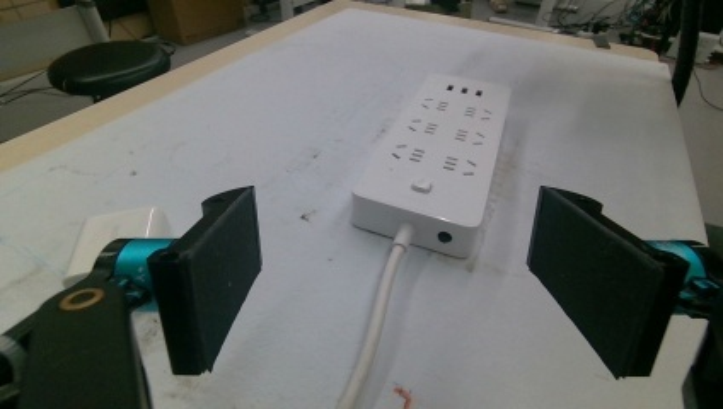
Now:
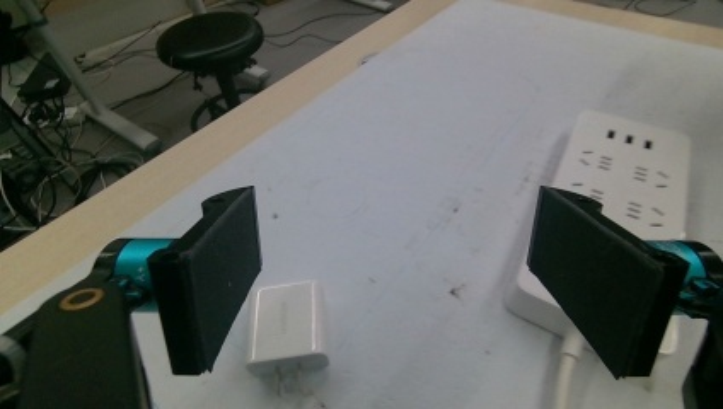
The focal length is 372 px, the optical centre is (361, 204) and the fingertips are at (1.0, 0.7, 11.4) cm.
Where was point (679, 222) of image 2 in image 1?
[496, 141]
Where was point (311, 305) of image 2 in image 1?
[146, 226]
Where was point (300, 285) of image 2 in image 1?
[139, 211]
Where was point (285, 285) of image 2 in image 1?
[122, 212]
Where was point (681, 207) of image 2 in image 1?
[498, 131]
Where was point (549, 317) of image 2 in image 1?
[388, 222]
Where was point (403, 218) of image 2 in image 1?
[263, 166]
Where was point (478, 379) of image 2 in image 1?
[318, 281]
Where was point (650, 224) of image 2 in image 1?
[473, 143]
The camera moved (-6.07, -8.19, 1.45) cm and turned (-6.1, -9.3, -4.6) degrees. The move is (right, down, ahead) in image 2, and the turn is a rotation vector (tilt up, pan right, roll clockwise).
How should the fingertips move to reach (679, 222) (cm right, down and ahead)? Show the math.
Same point in image 1: (496, 141)
Lens distortion: small
Corrected for the turn = (496, 141) rotated by (6.1, 9.3, 4.6) degrees = (581, 107)
Disparity in y = 107 - 222 = -115 px
Pixels from centre = 107 - 204 = -97 px
Depth = (focal length × move down - pixels from centre × move ahead) / disparity = (372 × (-8.19) - (-97) × 1.45) / (-115) = (-3046.68 - (-140.65)) / (-115) = -2906.03 / (-115) = 25.3 cm
Right of the camera ≈ 21.9 cm
Down from the camera ≈ 1.2 cm
From the fingertips = (right, down, depth) - fingertips = (21.9, 1.2, 25.3) - (1.0, 0.7, 11.4) = (20.9, 0.5, 13.9) cm
Would the fingertips close on that exact spot? no
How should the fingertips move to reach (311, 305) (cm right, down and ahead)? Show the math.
Same point in image 1: (146, 226)
Lens distortion: small
Corrected for the turn = (146, 226) rotated by (6.1, 9.3, 4.6) degrees = (221, 172)
Disparity in y = 172 - 305 = -133 px
Pixels from centre = 172 - 204 = -32 px
Depth = (focal length × move down - pixels from centre × move ahead) / disparity = (372 × (-8.19) - (-32) × 1.45) / (-133) = (-3046.68 - (-46.4)) / (-133) = -3000.28 / (-133) = 22.6 cm
Right of the camera = (x - centre x) × depth / focal length = (311 - 361) × 22.6 / 372 = -3.0 cm
Down from the camera = (y - centre y) × depth / focal length = (305 - 204) × 22.6 / 372 = 6.1 cm
From the fingertips = (right, down, depth) - fingertips = (-3.0, 6.1, 22.6) - (1.0, 0.7, 11.4) = (-4.0, 5.4, 11.2) cm
Would the fingertips close on that exact spot? no
